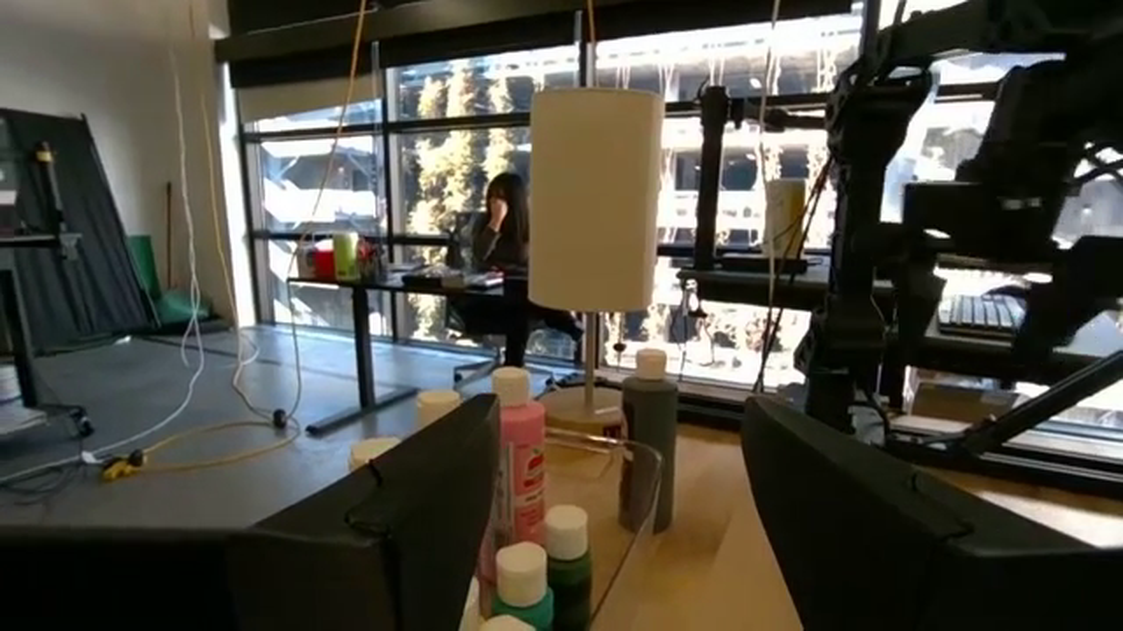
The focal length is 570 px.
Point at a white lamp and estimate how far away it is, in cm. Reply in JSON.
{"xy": [593, 125], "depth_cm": 60.8}
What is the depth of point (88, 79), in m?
3.79
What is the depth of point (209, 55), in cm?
425.6
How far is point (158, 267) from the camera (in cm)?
434.8
